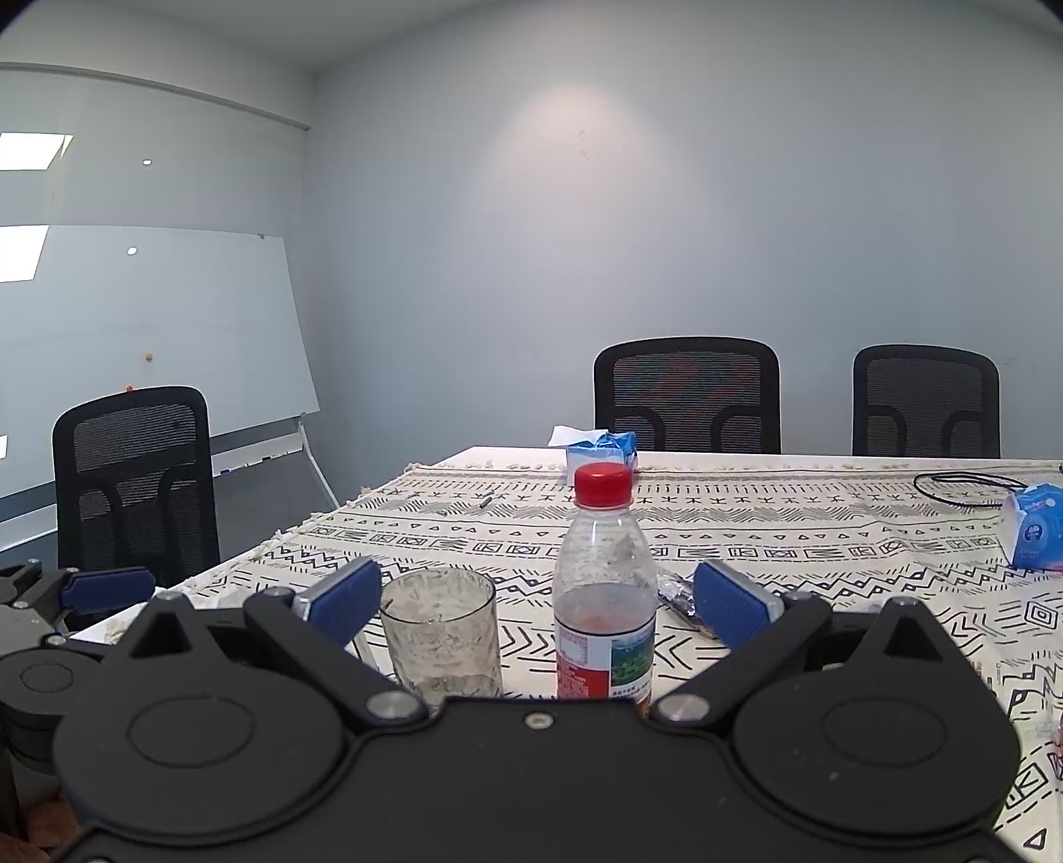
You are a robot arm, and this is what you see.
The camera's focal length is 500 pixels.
**Question:** To land on the blue tissue box at (610, 447), should the whiteboard at (200, 301) move up or down on screen?
**Answer:** Down

**Question:** The whiteboard at (200, 301) doesn't move. Which way, right or left, does the blue tissue box at (610, 447) need to travel in the image to reach it?
**Answer:** Left

**Question:** Is the red cap at (603, 483) positioned on the right or on the left of the whiteboard at (200, 301), as seen in the image?
**Answer:** Right

**Question:** Is the red cap at (603, 483) broader than 20 mm? (yes/no)
**Answer:** Yes

**Question:** The whiteboard at (200, 301) is the goal; which way does the red cap at (603, 483) move relative to the camera: farther or closer?
**Answer:** Farther

**Question:** Which way, closer to the camera or farther from it, must the blue tissue box at (610, 447) be carried to arrive at the whiteboard at (200, 301)?
**Answer:** Farther

